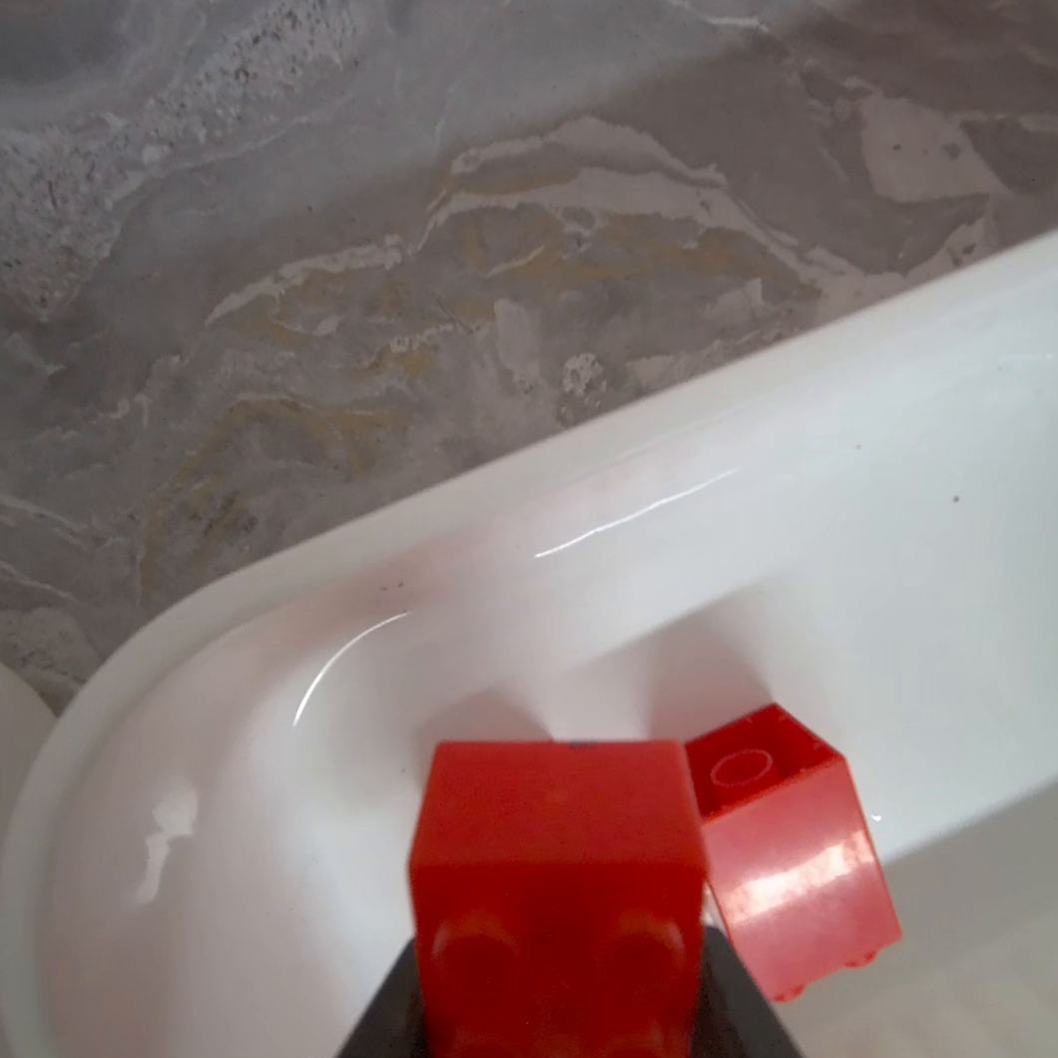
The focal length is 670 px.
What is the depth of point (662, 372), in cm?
14.4
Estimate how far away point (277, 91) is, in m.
0.129
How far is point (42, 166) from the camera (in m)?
0.126
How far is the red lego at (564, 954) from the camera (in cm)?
7.3
